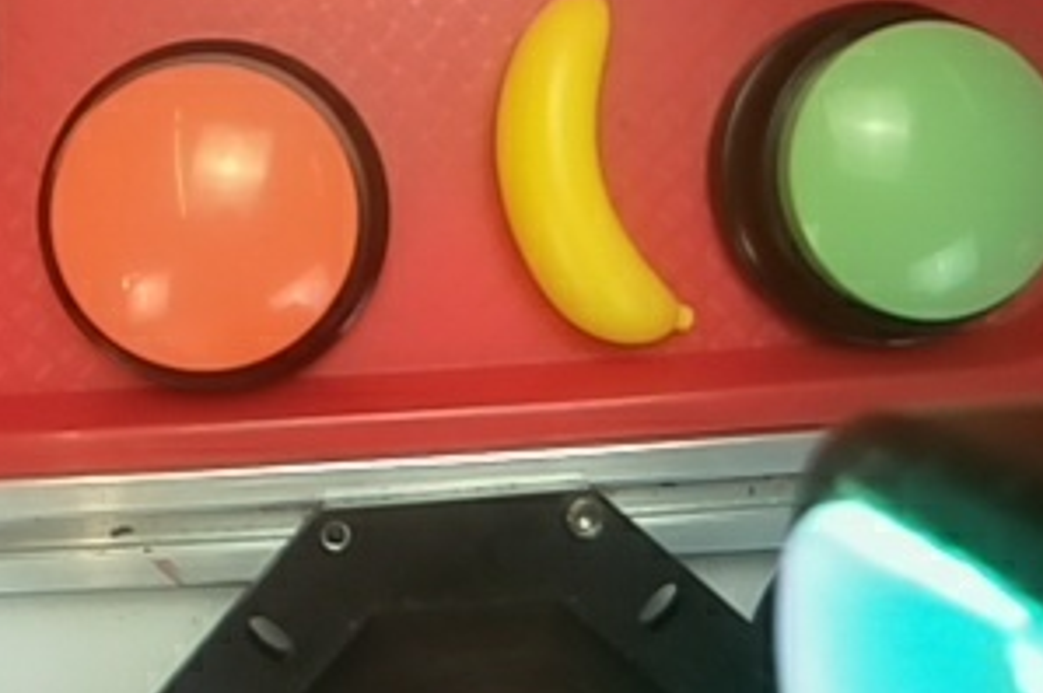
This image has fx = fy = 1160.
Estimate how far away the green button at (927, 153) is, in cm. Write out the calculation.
Actual size ≈ 7.2 cm
Edge pixels: (927, 22), (927, 320)
Size in pixels = 320 - 22 = 298 px
Depth = focal length · actual size / size in pixels = 1160 · 7.2 / 298 = 28.0 cm
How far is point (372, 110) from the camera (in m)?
0.298
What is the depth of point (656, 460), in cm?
29.2
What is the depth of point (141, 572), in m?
0.287
